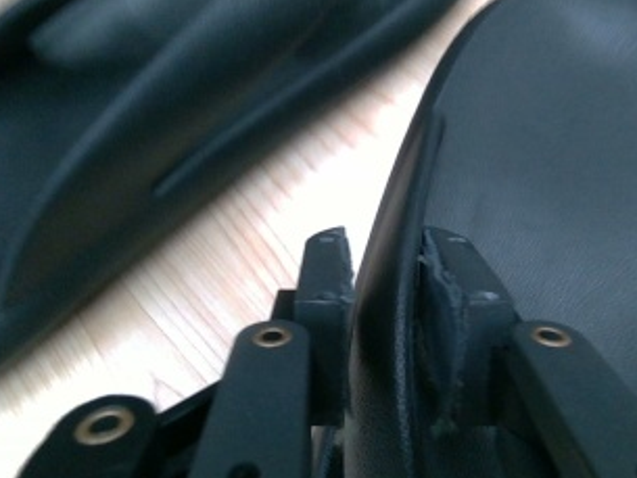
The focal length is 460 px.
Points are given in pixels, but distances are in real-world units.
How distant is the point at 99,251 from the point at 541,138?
13.7 cm

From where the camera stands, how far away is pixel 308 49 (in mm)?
151

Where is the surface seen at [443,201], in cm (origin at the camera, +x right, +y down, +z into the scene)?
(3.4, -1.0, 12.0)

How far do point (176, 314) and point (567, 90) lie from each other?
0.467 ft

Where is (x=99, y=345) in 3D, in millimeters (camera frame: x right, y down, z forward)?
(-76, 37, 161)

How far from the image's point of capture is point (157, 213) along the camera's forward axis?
151mm

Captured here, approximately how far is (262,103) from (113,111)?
0.147ft

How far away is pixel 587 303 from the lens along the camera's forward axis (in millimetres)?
99

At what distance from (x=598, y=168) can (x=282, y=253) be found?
9.9 cm

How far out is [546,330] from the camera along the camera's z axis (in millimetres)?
67

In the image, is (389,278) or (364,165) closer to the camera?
(389,278)

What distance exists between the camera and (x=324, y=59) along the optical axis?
0.152 metres

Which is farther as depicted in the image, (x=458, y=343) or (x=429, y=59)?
(x=429, y=59)

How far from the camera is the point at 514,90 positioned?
0.425 ft

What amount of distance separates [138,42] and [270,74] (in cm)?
6.4

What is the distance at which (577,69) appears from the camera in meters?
0.129

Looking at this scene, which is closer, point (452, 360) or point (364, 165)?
point (452, 360)

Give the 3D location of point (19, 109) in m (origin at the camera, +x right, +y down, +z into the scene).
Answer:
(-0.107, -0.047, 0.170)

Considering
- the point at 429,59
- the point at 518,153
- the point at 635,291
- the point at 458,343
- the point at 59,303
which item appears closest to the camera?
the point at 458,343

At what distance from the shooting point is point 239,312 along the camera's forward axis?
0.504ft

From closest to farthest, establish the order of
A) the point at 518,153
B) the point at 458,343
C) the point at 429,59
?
the point at 458,343, the point at 518,153, the point at 429,59

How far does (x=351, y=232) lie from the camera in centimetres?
15.4

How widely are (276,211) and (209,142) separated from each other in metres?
0.033
